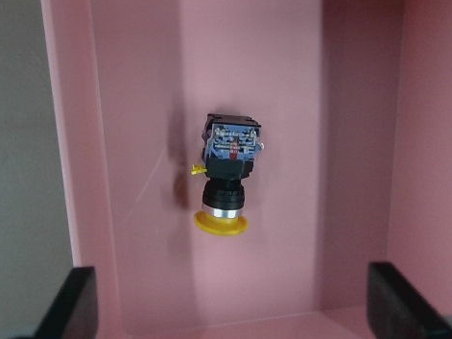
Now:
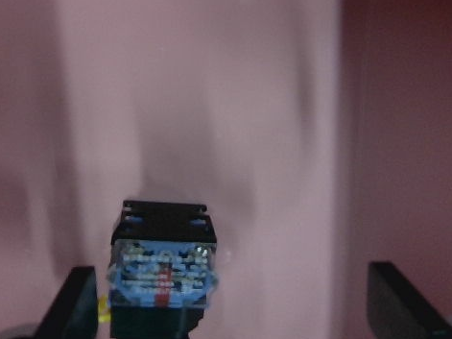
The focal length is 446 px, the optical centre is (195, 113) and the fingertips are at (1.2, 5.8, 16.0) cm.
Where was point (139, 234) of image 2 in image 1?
[223, 122]
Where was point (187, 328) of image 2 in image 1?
[245, 172]
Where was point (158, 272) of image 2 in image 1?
[232, 141]
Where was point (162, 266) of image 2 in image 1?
[234, 138]
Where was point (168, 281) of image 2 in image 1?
[237, 146]
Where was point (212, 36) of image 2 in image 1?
[256, 26]
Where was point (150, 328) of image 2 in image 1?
[226, 172]
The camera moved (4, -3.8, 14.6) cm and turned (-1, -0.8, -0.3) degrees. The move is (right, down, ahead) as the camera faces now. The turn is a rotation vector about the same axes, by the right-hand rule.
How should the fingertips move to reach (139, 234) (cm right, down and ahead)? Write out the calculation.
In image 1: (223, 122)
Lens distortion: small
Without the rotation = (223, 122) rotated by (1, 0.8, 0.3) degrees = (229, 114)
Disparity in y = 114 - 234 = -120 px
Pixels from centre = 114 - 113 = 1 px
Depth = (focal length · move down - pixels from centre · move ahead) / disparity = (446 · (-3.8) - 1 · 14.6) / (-120) = (-1694.8 - 14.6) / (-120) = -1709.4 / (-120) = 14.2 cm
Right of the camera = (x - centre x) · depth / focal length = (139 - 195) · 14.2 / 446 = -1.8 cm
Down from the camera = (y - centre y) · depth / focal length = (234 - 113) · 14.2 / 446 = 3.9 cm
From the fingertips = (right, down, depth) - fingertips = (-1.8, 3.9, 14.2) - (1.2, 5.8, 16.0) = (-3.0, -1.9, -1.8) cm
Would the fingertips close on that exact spot? no
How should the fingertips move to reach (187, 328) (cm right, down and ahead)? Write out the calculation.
In image 1: (245, 172)
Lens distortion: small
Without the rotation = (245, 172) rotated by (1, 0.8, 0.3) degrees = (251, 164)
Disparity in y = 164 - 328 = -164 px
Pixels from centre = 164 - 113 = 51 px
Depth = (focal length · move down - pixels from centre · move ahead) / disparity = (446 · (-3.8) - 51 · 14.6) / (-164) = (-1694.8 - 744.6) / (-164) = -2439.4 / (-164) = 14.9 cm
Right of the camera = (x - centre x) · depth / focal length = (187 - 195) · 14.9 / 446 = -0.3 cm
Down from the camera = (y - centre y) · depth / focal length = (328 - 113) · 14.9 / 446 = 7.2 cm
From the fingertips = (right, down, depth) - fingertips = (-0.3, 7.2, 14.9) - (1.2, 5.8, 16.0) = (-1.5, 1.4, -1.1) cm
Would the fingertips close on that exact spot? maybe
